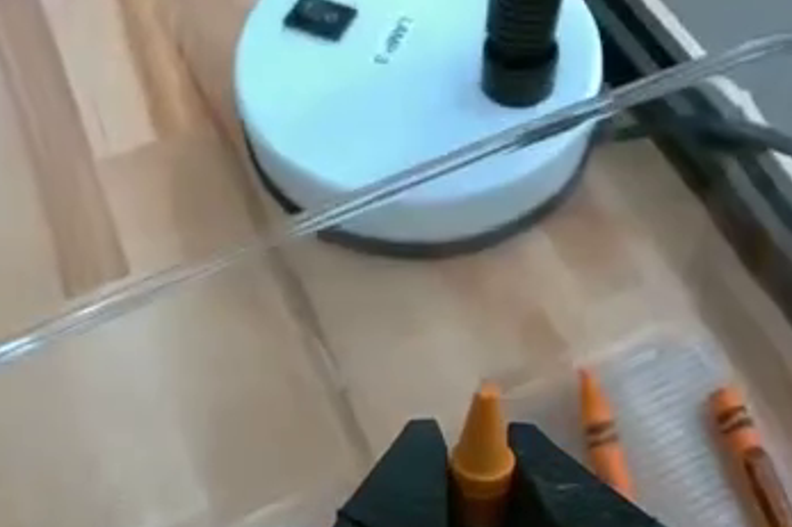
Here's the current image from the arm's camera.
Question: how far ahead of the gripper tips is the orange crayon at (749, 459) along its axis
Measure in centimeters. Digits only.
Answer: 8.6

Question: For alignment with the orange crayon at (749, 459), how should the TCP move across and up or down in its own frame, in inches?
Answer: right 3.2, then down 1.9

